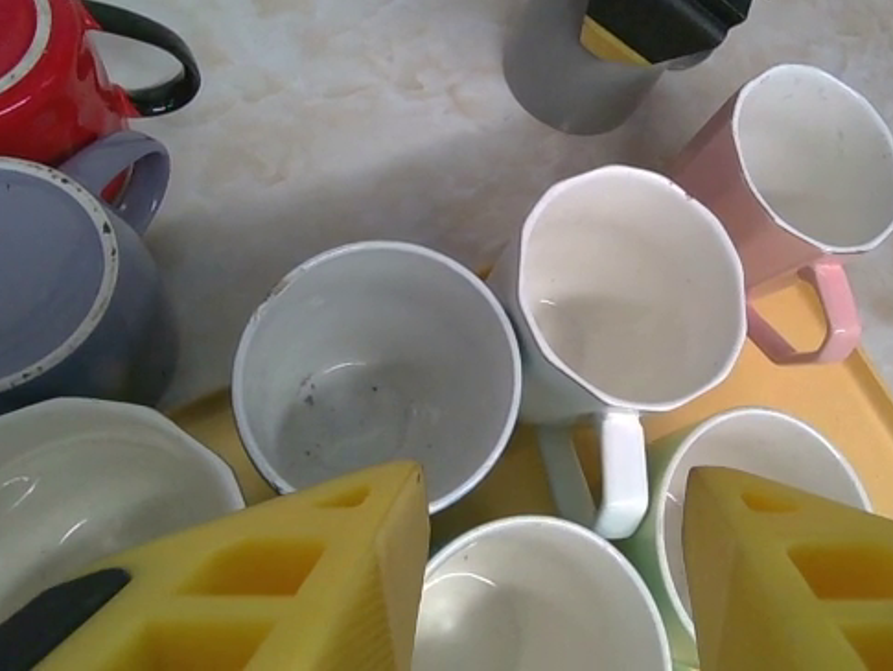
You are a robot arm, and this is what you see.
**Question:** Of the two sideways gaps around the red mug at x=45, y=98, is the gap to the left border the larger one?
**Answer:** no

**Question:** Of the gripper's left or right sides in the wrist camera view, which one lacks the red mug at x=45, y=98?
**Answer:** right

